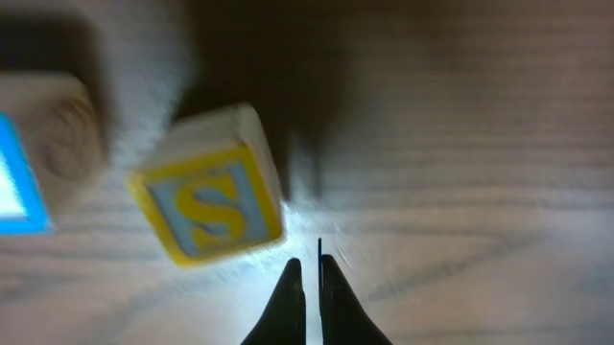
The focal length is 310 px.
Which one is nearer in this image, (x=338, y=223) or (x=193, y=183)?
(x=193, y=183)

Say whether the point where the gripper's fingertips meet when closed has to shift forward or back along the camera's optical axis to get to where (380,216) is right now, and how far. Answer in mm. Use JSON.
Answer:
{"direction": "forward", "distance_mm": 23}

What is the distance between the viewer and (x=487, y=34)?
92 mm

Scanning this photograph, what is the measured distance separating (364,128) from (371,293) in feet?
0.254

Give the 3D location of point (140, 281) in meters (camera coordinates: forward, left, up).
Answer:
(0.119, 0.063, -0.043)

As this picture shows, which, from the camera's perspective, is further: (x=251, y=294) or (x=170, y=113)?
(x=251, y=294)

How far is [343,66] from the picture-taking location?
92mm

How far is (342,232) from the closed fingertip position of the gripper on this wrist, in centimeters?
3.1

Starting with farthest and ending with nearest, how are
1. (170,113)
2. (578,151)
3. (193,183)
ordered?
(578,151), (170,113), (193,183)

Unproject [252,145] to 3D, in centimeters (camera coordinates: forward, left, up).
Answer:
(7.3, 1.2, 0.6)

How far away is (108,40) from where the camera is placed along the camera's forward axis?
8.1 cm

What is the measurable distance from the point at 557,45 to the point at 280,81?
87mm

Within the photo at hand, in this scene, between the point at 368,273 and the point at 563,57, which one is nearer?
the point at 563,57

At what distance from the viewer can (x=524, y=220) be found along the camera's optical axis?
0.128 meters

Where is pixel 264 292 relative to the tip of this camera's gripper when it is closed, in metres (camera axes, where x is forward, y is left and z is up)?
(0.035, 0.016, -0.016)

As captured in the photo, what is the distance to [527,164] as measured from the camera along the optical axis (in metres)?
0.115

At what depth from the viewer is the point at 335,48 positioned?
0.089 meters

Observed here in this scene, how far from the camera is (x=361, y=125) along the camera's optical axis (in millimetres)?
101

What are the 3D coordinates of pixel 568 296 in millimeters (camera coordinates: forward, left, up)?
(155, -133, -63)

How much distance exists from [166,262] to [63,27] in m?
0.081

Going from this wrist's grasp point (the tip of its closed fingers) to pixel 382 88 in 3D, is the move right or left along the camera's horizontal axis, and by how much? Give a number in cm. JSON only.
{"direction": "right", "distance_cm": 2.4}

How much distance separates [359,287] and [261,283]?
4.2cm

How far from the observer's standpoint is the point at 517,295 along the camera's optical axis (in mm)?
150

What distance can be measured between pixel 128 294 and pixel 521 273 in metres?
0.171

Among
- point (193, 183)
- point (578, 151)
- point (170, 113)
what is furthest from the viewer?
point (578, 151)

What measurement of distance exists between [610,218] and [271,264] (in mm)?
146

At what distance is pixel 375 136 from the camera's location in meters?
0.103
